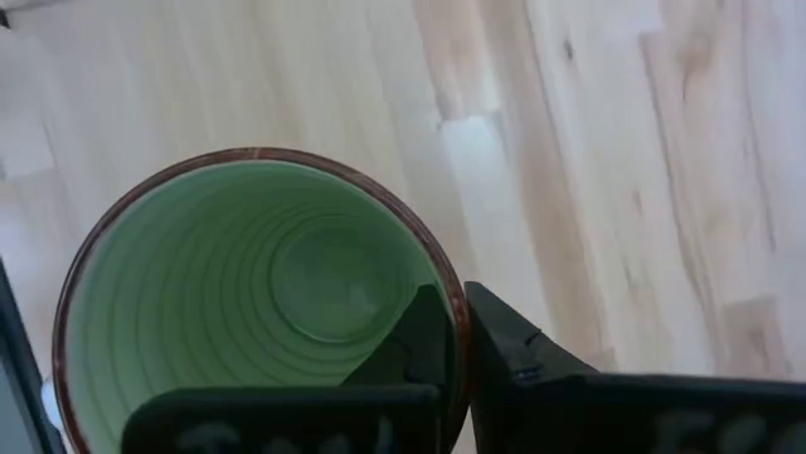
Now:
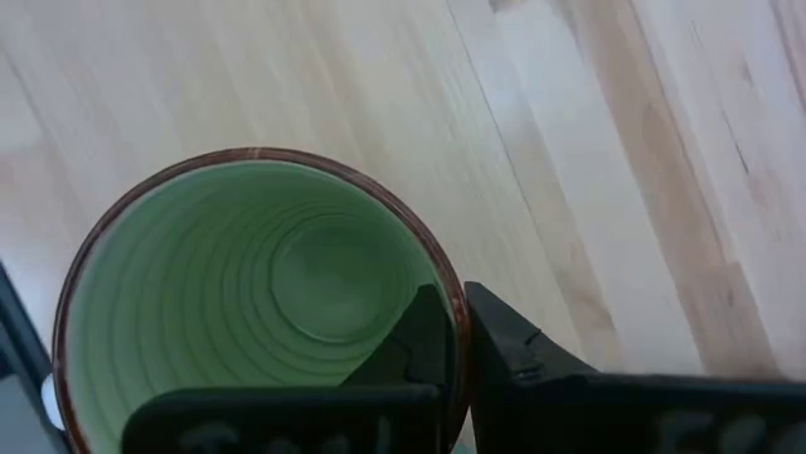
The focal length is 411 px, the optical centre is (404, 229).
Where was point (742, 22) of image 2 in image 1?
[637, 159]
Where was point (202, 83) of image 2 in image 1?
[193, 148]
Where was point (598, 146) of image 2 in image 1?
[511, 243]
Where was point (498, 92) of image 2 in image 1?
[435, 188]
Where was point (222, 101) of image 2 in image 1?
hidden
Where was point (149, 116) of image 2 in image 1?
[145, 169]
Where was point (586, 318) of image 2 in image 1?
hidden
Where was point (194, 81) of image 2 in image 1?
[187, 145]
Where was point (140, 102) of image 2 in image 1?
[139, 157]
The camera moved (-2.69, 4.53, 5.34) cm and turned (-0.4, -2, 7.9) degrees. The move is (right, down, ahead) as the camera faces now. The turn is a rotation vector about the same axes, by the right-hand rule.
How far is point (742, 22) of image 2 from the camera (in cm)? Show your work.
In image 1: (637, 159)
Lens distortion: small
Without the rotation = (637, 159) rotated by (0.4, 2, -7.9) degrees = (644, 122)
Parallax in y = 122 - 22 = 100 px
Pixels from centre = 122 - 229 = -107 px
Depth = (focal length × move down - pixels from centre × move ahead) / parallax = (411 × 4.53 - (-107) × 5.34) / 100 = (1861.83 - (-571.38)) / 100 = 2433.21 / 100 = 24.3 cm
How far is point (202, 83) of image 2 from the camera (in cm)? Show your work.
In image 1: (193, 148)
Lens distortion: small
Without the rotation = (193, 148) rotated by (0.4, 2, -7.9) degrees = (201, 175)
Parallax in y = 175 - 83 = 92 px
Pixels from centre = 175 - 229 = -54 px
Depth = (focal length × move down - pixels from centre × move ahead) / parallax = (411 × 4.53 - (-54) × 5.34) / 92 = (1861.83 - (-288.36)) / 92 = 2150.19 / 92 = 23.4 cm
